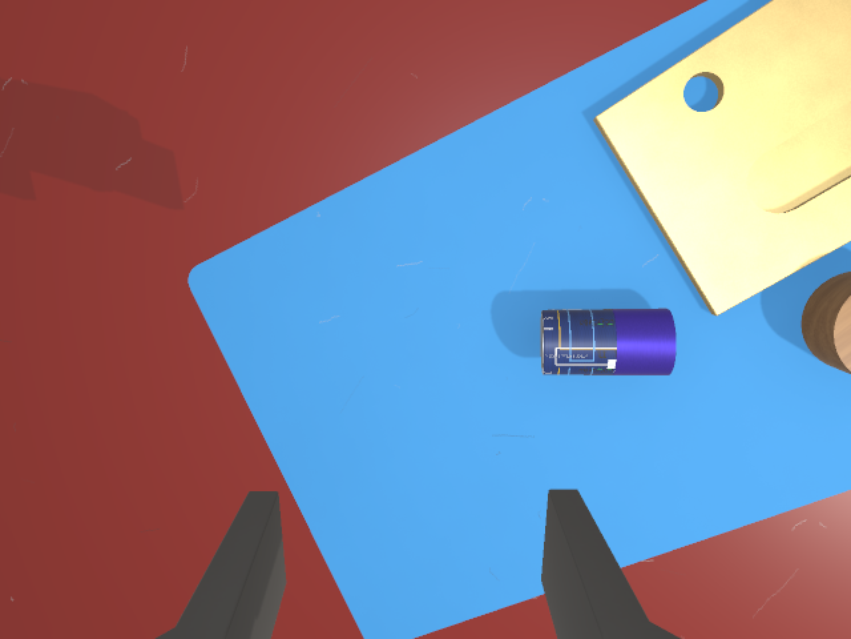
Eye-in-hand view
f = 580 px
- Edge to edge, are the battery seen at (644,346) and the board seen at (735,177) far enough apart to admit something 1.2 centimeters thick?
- Yes
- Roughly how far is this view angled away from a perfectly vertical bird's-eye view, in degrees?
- 12 deg
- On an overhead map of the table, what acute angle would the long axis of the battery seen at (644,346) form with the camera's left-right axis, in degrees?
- 2 deg
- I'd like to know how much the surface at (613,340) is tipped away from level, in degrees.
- 14 deg
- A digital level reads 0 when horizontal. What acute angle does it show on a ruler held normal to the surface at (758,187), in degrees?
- 90 deg
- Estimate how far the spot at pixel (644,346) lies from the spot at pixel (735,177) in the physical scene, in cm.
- 9.4 centimeters
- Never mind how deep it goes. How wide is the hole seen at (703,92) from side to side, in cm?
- 1.8 centimeters
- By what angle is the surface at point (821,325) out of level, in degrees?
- 90 deg
